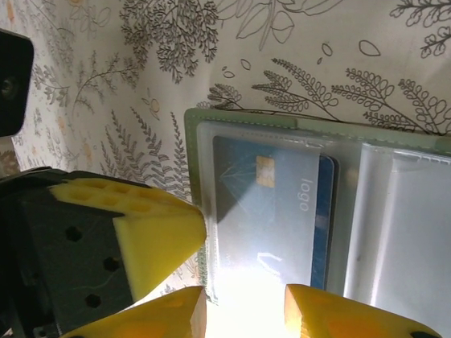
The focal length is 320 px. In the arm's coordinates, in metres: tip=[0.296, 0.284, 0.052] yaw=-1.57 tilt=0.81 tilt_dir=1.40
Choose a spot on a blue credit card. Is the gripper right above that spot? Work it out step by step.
Blue credit card: pixel (272, 212)
Spot straight below the gripper: (303, 261)
Error right in the picture ~ -0.014 m
Error up in the picture ~ 0.015 m
Picture right, in the arm's axes = (cos(yaw), sin(yaw)) = (cos(-1.57), sin(-1.57)) = (0.001, -1.000)
Picture up, in the arm's axes = (-sin(yaw), cos(yaw)) = (1.000, 0.001)
Move = error right * picture right + error up * picture up = -0.014 * (0.001, -1.000) + 0.015 * (1.000, 0.001) = (0.015, 0.014) m
Target = tip + move = (0.296, 0.284) + (0.015, 0.014) = (0.311, 0.298) m
Length of the move = sqrt(0.015**2 + 0.014**2) = 0.021 m
Lined up (within 0.02 m)? 0.021 >= 0.02, so no
